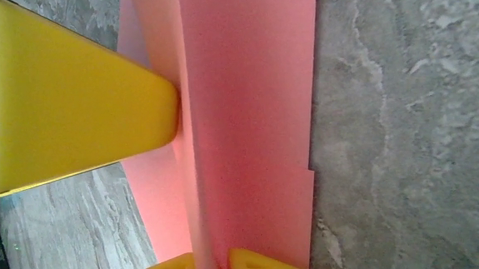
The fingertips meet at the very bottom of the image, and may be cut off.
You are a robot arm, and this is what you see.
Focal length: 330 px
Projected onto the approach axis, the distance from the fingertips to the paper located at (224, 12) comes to 3 centimeters.
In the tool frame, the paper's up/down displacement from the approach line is 7 centimeters up.
